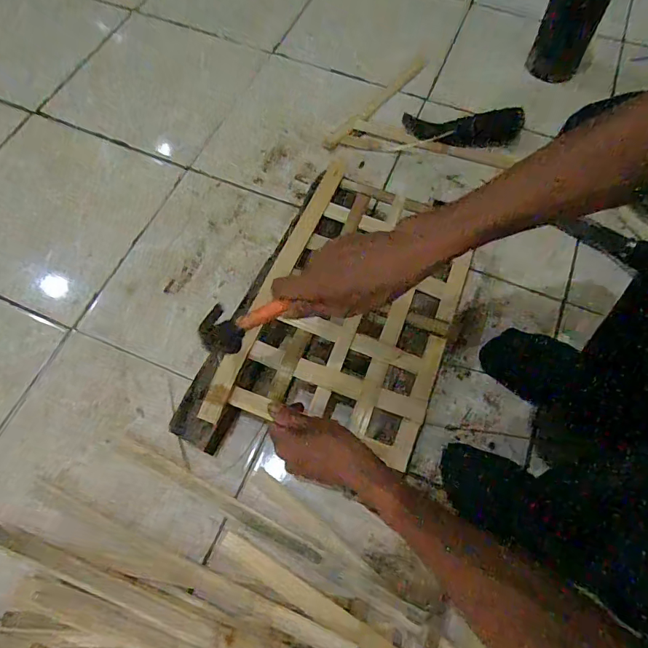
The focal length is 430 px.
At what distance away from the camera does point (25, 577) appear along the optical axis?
0.461 metres

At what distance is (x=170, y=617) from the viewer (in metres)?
0.445

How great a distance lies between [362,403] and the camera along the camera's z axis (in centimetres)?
49.9

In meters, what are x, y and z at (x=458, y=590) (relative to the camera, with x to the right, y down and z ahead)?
(0.141, 0.279, 0.459)

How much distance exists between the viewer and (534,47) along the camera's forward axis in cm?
69.7

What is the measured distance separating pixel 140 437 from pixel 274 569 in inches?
8.51

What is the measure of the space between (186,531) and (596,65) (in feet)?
3.023

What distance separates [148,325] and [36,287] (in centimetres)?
17.6

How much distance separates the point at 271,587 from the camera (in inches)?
18.05

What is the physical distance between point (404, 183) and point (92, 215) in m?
0.485

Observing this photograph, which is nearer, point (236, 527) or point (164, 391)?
point (236, 527)

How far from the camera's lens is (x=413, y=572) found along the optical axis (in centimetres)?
47.0

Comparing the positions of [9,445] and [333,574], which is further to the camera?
[9,445]

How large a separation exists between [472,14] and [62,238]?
0.732 m

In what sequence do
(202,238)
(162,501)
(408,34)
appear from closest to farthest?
(162,501)
(202,238)
(408,34)

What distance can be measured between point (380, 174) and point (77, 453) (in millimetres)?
576

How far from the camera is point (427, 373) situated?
1.690 ft

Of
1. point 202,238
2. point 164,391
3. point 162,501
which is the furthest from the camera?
point 202,238

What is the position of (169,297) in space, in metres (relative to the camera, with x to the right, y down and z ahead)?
(-0.212, -0.037, 0.601)

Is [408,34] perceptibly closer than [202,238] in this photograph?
No

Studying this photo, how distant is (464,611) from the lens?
45.2cm

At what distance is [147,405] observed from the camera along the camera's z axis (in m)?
0.544

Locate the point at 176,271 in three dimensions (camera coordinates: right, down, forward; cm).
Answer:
(-20.8, -7.5, 61.6)
